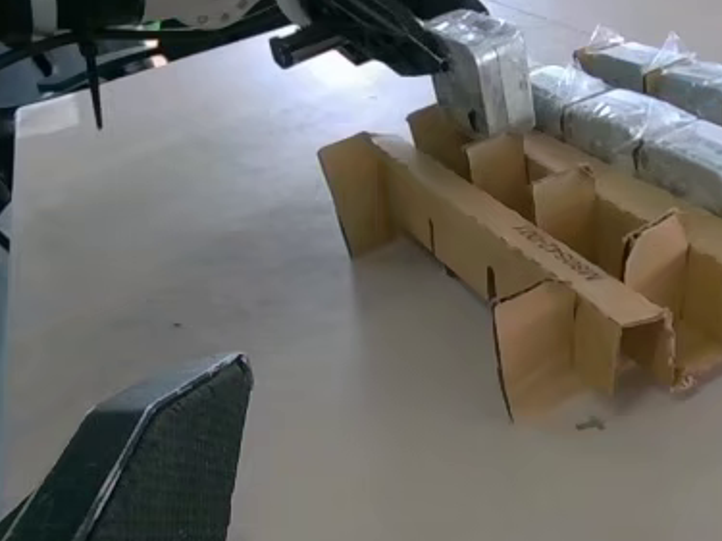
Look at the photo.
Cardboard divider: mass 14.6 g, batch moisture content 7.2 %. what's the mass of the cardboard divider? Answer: 14.6 g
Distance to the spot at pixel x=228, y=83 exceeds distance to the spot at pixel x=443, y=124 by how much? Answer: 10.4 in.
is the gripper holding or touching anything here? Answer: The dark finger at the lower left isn't visibly holding or touching anything.
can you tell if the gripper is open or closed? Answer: No, only one finger is clearly in view at the lower left, so I can't tell if it's open or closed.
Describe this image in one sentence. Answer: A robot's wrist camera looks over a pale work surface with a folded brown cardboard divider, several grey plastic-wrapped blocks and part of a black robotic arm or tool at the top.
